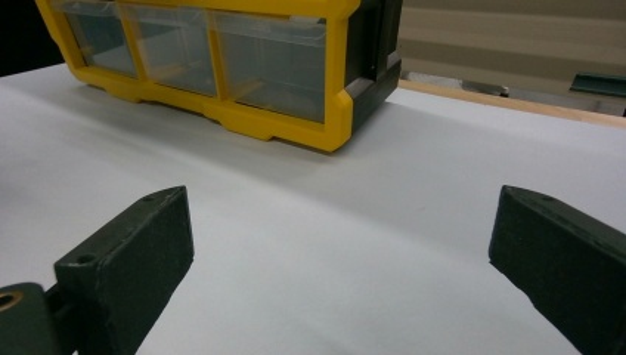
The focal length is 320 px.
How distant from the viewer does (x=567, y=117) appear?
0.377 m

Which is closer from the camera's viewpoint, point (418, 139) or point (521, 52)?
point (418, 139)

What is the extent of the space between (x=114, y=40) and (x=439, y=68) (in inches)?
48.91

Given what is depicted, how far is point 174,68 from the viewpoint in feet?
1.088

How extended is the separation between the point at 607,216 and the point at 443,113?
0.574 feet

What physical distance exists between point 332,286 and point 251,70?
0.651 ft

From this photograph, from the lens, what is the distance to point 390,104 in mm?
368

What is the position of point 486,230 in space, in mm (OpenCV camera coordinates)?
(109, 33, 200)

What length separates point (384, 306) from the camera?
0.158 meters

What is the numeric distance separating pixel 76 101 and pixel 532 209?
0.467 metres

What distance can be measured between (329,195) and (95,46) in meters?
0.357

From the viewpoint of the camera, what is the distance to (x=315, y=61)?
0.804ft

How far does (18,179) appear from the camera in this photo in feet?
0.831

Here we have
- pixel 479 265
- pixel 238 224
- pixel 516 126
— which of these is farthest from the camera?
pixel 516 126

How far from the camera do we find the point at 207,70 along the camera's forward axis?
30.9 cm

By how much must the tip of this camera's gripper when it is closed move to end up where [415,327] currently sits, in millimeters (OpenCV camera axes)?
(39, 64, 37)

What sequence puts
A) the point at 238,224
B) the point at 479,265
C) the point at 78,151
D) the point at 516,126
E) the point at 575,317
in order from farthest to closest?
the point at 516,126, the point at 78,151, the point at 238,224, the point at 479,265, the point at 575,317

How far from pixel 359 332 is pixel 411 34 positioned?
4.463 ft

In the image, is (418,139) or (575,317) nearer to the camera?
(575,317)

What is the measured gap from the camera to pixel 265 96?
0.289 meters

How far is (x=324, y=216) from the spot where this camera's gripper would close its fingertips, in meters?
0.103

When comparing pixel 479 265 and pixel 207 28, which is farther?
pixel 207 28

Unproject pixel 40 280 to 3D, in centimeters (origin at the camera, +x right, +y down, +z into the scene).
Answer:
(-14.8, 5.6, 17.4)

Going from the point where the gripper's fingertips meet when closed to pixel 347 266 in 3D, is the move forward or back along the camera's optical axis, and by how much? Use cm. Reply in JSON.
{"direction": "forward", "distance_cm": 6.7}

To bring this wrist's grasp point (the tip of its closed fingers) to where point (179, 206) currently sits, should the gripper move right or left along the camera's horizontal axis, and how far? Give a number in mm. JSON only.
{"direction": "left", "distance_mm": 43}

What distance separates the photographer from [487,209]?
8.54 inches

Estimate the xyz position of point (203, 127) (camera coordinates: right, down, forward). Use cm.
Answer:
(-11.0, -4.9, 32.2)
